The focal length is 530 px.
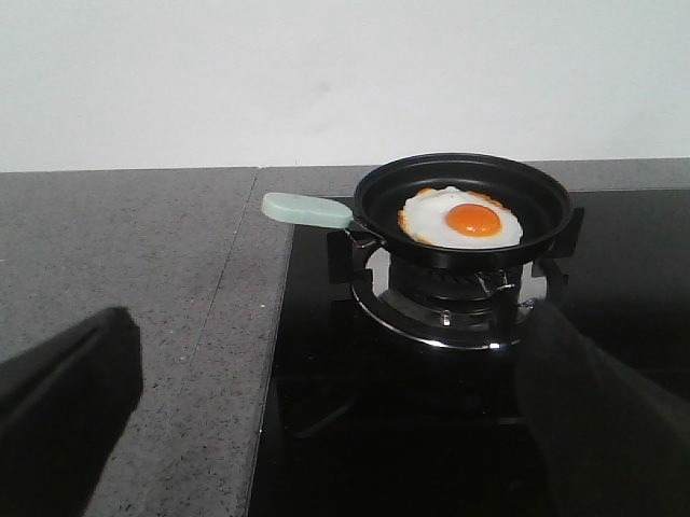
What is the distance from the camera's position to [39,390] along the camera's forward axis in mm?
72

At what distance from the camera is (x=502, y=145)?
691 millimetres

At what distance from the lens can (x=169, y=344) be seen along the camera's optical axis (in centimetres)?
41.1

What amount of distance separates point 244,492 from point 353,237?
0.197 m

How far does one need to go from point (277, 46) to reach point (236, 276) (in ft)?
0.961

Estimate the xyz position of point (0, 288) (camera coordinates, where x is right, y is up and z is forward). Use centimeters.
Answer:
(-31.1, -4.8, 48.0)

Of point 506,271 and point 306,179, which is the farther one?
point 306,179

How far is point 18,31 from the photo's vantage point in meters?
0.613

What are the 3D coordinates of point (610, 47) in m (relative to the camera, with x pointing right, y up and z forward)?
(0.312, 0.220, 0.627)

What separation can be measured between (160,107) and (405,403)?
1.616 ft

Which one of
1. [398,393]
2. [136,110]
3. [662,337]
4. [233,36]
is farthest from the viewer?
[136,110]

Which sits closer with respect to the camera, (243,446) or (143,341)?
(243,446)

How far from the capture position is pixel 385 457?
0.316 meters

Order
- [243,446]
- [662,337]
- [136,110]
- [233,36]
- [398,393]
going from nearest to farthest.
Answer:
[243,446] → [398,393] → [662,337] → [233,36] → [136,110]

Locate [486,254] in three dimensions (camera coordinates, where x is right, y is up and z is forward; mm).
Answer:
(93, -13, 351)

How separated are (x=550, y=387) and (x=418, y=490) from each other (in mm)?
238

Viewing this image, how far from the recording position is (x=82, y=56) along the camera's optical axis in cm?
62.8

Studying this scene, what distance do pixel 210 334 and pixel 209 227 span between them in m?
0.176

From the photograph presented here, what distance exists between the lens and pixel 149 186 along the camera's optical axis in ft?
2.159

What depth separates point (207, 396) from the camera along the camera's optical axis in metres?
0.364

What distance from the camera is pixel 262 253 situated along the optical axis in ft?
1.713

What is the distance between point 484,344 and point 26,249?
45.5 cm

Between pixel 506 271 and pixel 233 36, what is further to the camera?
pixel 233 36
